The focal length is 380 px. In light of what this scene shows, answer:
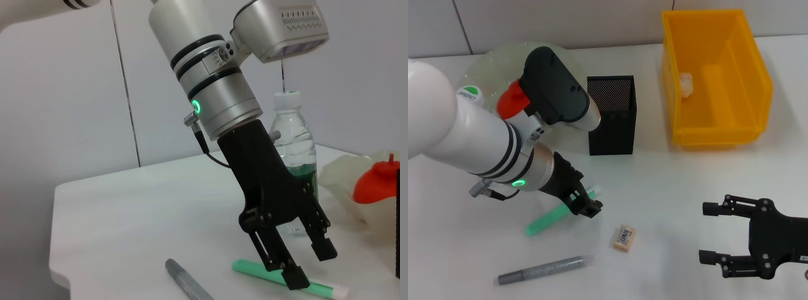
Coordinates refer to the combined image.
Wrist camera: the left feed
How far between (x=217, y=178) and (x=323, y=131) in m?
0.308

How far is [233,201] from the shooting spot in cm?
62.3

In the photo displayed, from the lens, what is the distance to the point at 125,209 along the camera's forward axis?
0.645 metres

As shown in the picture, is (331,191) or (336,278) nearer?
(336,278)

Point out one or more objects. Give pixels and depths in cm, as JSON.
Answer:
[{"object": "orange", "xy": [378, 184], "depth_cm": 47.3}, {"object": "bottle", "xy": [293, 162], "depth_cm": 44.9}]

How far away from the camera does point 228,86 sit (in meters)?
0.338

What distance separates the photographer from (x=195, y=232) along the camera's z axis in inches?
20.62

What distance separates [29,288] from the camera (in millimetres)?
884

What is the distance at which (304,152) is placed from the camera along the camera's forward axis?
0.449m

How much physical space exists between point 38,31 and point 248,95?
0.634 meters

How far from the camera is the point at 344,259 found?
413mm

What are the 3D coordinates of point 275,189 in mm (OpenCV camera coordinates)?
(62, 34, 329)

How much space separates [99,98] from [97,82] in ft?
0.120

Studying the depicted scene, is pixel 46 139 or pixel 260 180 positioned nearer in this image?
pixel 260 180

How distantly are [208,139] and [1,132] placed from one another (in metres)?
0.467

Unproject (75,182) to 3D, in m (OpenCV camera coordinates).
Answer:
(-0.287, 0.069, 0.848)

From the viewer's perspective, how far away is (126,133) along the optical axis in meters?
0.901

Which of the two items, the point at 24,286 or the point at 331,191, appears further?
the point at 24,286
